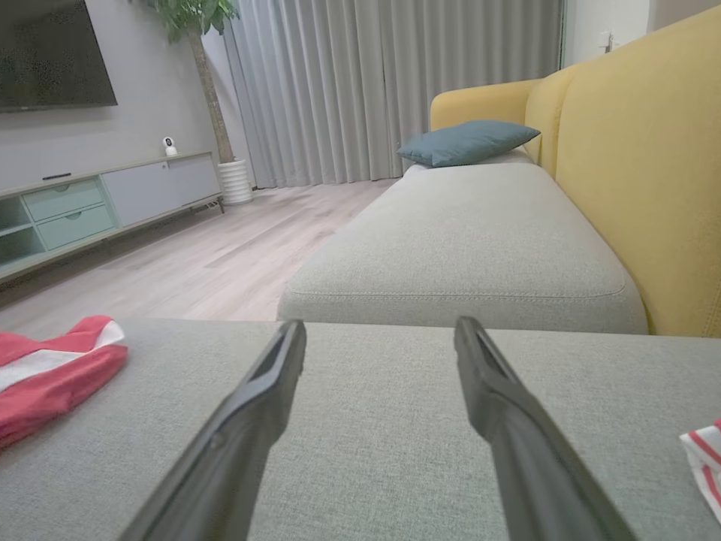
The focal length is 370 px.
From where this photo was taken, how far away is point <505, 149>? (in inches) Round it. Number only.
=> 61
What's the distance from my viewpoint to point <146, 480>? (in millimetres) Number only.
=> 228
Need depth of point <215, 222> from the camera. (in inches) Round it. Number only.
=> 112
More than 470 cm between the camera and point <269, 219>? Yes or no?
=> no
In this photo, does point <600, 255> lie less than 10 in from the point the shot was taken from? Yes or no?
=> no
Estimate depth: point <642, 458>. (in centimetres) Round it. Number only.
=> 19
